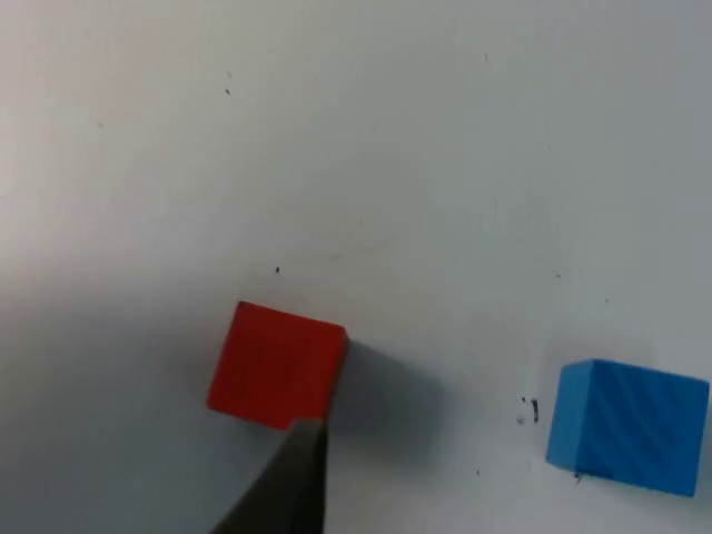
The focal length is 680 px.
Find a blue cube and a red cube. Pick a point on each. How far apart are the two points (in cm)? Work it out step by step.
Blue cube: at (630, 425), depth: about 28.3 cm
Red cube: at (278, 366), depth: about 29.4 cm
Offset in the image plane: about 14.9 cm
Depth offset = 29.4 - 28.3 = 1.1 cm
Total distance = sqrt(offset in the image plane^2 + depth offset^2) = sqrt(14.9^2 + 1.1^2) = 14.9 cm
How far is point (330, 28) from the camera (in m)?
0.391
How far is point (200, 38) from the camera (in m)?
0.393
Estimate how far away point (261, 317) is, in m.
0.299
